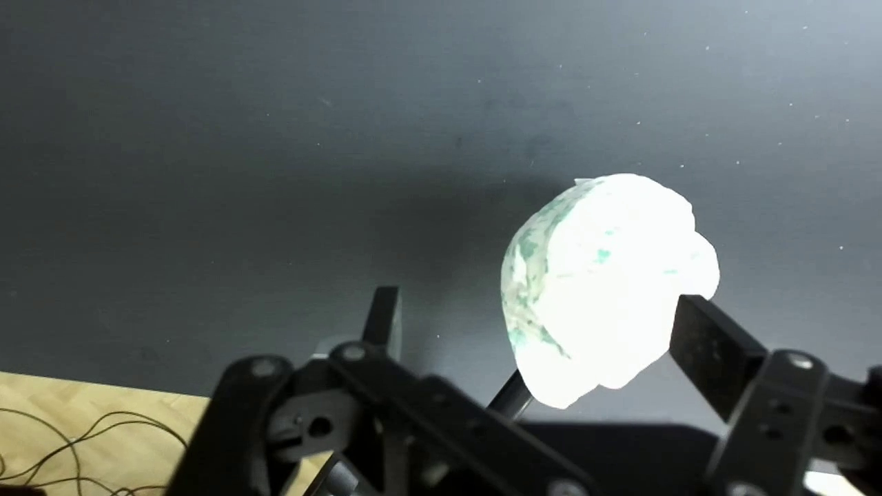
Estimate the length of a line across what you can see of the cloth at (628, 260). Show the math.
Real size: about 13.5 cm
Opposite edges: (513, 352), (692, 210)
Size in pixels = sqrt((692 - 513)^2 + (352 - 210)^2) = 228 px
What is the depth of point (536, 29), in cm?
39.2
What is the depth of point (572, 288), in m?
0.249
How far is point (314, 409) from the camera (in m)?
0.112
